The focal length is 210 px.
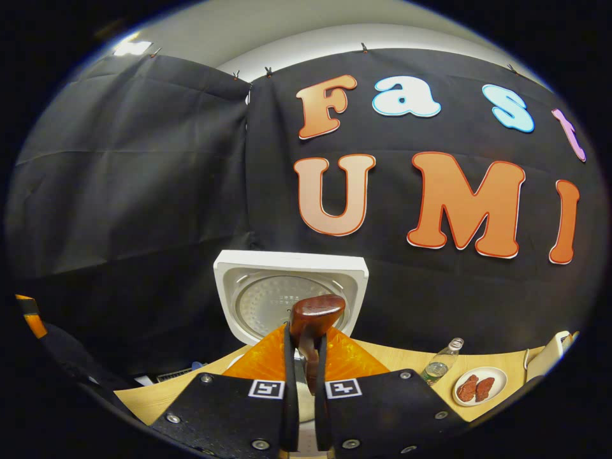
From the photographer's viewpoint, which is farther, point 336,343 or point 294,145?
point 294,145

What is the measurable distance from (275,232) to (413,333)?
0.700 m

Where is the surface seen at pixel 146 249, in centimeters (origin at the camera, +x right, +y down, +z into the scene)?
(-51.0, 7.0, 51.1)

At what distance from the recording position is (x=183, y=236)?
63.7 cm

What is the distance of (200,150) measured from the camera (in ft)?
2.261

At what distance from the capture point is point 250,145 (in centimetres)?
87.9

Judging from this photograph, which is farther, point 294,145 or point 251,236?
point 251,236

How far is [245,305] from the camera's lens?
0.302 m

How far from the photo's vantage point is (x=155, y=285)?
1.746 feet

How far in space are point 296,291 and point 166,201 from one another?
1.901 ft

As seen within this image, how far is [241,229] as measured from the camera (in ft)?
2.882

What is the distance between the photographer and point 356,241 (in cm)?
64.6

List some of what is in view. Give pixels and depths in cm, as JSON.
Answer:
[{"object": "wooden spoon", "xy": [313, 322], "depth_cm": 10.0}]

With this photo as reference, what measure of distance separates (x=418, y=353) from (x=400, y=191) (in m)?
0.580

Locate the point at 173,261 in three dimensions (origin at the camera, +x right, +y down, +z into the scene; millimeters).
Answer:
(-456, 124, 599)

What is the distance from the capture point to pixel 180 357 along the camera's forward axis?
0.560m

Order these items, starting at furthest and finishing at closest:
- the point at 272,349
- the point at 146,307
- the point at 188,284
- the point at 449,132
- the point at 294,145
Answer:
the point at 294,145 → the point at 188,284 → the point at 146,307 → the point at 449,132 → the point at 272,349

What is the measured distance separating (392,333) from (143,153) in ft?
3.616
